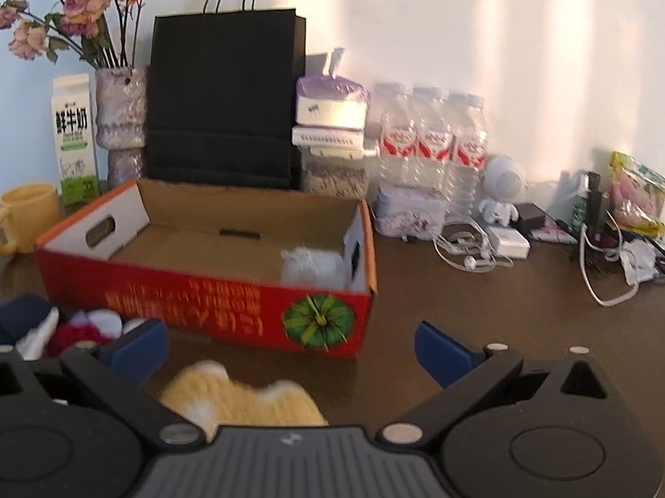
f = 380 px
closer to camera (the open red cardboard box seen at <208, 297> vs the tin seen at <412, 213>) ... The open red cardboard box
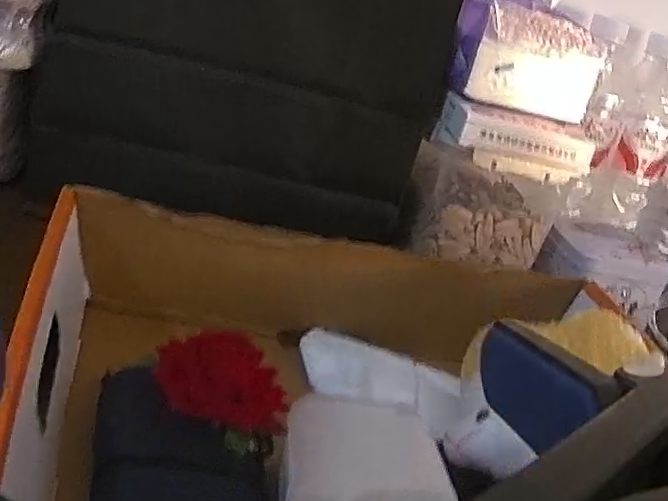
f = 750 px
closer to camera (the yellow-and-white plush toy seen at <600, 336> vs the red fabric rose seen at <219, 380>) ... The red fabric rose
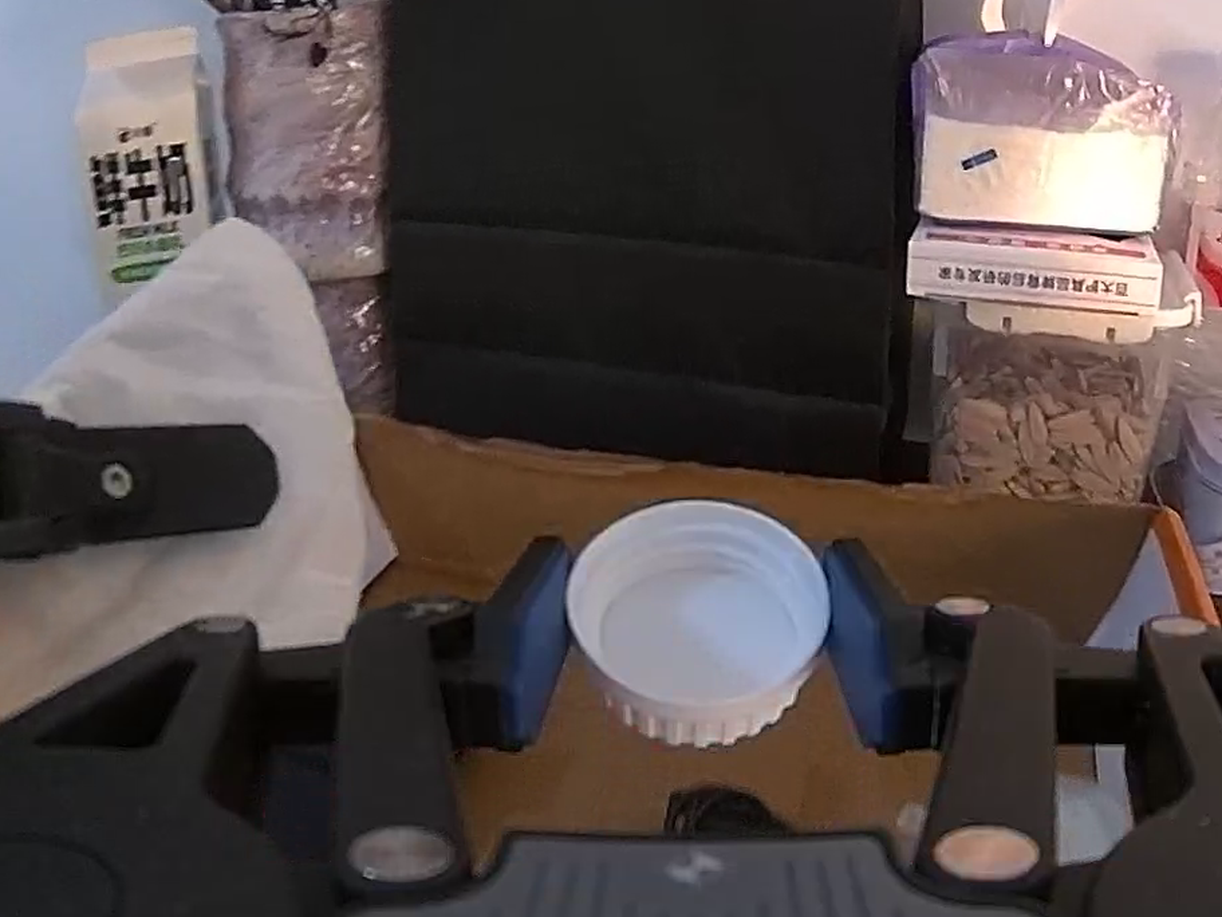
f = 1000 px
closer to camera (the white screw cap seen at <698, 614> vs the seed jar seen at <1044, 420>) ... The white screw cap
